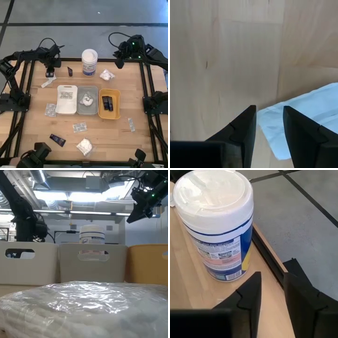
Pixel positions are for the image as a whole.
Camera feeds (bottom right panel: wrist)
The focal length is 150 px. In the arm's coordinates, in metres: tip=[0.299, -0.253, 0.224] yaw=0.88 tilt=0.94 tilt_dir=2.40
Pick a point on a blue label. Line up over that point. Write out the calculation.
Blue label: pixel (221, 255)
Where the gripper would land: (255, 326)
Gap right in the image ≈ -0.064 m
Gap up in the image ≈ 0.086 m
Image right, in the arm's axes = (cos(yaw), sin(yaw)) = (cos(0.88), sin(0.88)) = (0.637, 0.771)
Image up, in the arm's axes = (-sin(yaw), cos(yaw)) = (-0.771, 0.637)
Move = gap right · image right + gap up · image up = -0.064 · (0.637, 0.771) + 0.086 · (-0.771, 0.637) = (-0.107, 0.005) m
Target = tip + move = (0.299, -0.253) + (-0.107, 0.005) = (0.192, -0.248) m
Distance to move = √((-0.107)² + 0.005²) = 0.107 m
Lined up already (within 0.02 m)? 0.107 ≥ 0.02, so no
